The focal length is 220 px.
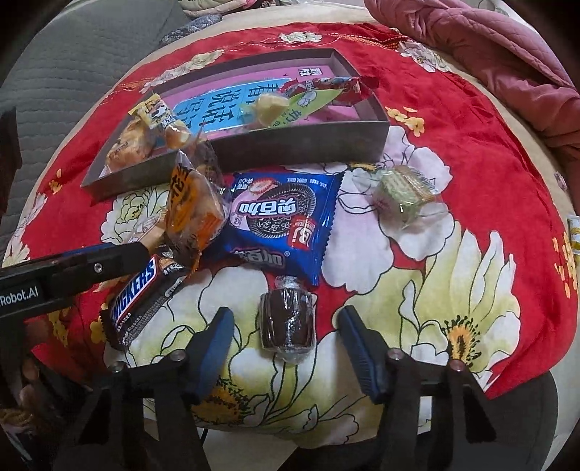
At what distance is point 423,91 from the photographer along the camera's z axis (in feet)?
0.613

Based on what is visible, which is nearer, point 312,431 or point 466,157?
point 312,431

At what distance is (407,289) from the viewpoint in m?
0.107

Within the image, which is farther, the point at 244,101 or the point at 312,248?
the point at 244,101

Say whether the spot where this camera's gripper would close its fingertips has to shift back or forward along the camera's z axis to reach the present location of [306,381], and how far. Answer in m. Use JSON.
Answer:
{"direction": "back", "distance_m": 0.030}

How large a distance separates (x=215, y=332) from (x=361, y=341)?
6.4cm

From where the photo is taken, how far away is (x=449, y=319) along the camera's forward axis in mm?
96

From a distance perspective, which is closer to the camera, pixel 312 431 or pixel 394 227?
pixel 312 431

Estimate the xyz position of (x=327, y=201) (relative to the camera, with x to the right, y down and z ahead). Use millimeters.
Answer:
(23, -30, 124)

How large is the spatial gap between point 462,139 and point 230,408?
311 mm

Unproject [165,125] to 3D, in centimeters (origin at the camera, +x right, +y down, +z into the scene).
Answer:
(-11.3, -11.9, 15.8)

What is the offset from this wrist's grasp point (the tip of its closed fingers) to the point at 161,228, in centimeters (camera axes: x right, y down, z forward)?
(-8.4, -5.3, 0.1)

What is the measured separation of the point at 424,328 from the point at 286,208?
10.1 centimetres

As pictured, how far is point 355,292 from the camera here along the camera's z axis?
0.373 ft

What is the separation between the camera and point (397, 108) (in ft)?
0.584

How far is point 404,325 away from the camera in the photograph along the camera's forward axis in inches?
3.94

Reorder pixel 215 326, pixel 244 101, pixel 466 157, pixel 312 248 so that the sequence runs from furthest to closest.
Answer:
pixel 244 101, pixel 466 157, pixel 312 248, pixel 215 326

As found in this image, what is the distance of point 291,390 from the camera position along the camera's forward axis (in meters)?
0.099

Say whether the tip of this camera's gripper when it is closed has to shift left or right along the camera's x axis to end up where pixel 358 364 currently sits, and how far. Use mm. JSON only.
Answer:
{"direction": "right", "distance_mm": 29}

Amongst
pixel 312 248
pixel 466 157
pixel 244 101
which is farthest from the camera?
pixel 244 101

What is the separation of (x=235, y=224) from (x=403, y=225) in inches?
4.02

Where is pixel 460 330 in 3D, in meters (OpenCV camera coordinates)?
(0.098, 0.043, 0.092)

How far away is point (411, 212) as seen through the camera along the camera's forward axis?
0.378ft

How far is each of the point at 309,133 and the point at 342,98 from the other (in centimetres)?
5.5

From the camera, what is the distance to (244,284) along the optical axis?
126 millimetres

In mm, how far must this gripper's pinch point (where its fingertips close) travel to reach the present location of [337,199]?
80

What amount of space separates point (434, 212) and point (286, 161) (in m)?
0.113
